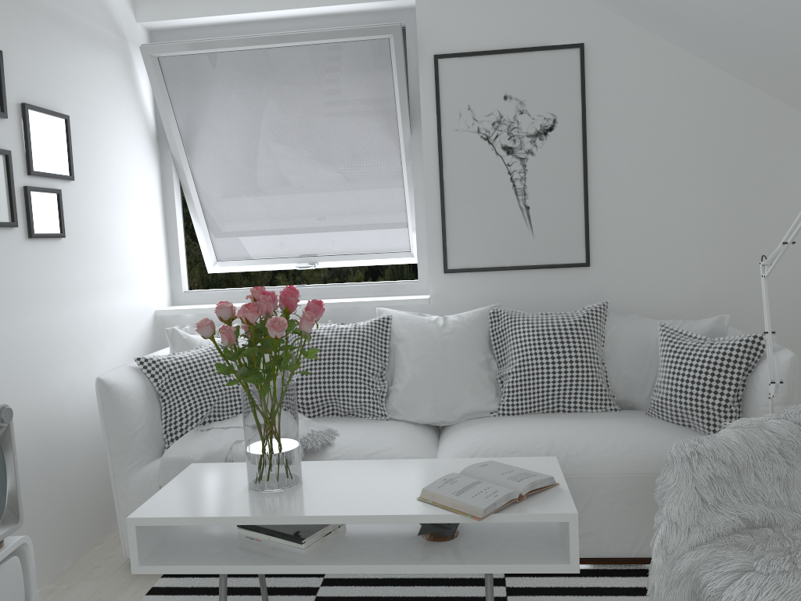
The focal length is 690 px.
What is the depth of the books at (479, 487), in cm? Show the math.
Opposite edges: (418, 498), (556, 483)
True span ≈ 38.8 cm
Span in pixels = √((556 - 418)² + (498 - 483)²) = 139 px
Depth = focal length × true span / span in pixels = 690 × 38.8 / 139 = 192.6 cm
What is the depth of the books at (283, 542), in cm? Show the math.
Opposite edges: (237, 532), (345, 530)
True span ≈ 32.2 cm
Span in pixels = √((345 - 237)² + (532 - 530)²) = 108 px
Depth = focal length × true span / span in pixels = 690 × 32.2 / 108 = 205.7 cm
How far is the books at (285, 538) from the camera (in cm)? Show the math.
Opposite edges: (237, 531), (344, 529)
True span ≈ 31.9 cm
Span in pixels = √((344 - 237)² + (531 - 529)²) = 107 px
Depth = focal length × true span / span in pixels = 690 × 31.9 / 107 = 205.7 cm
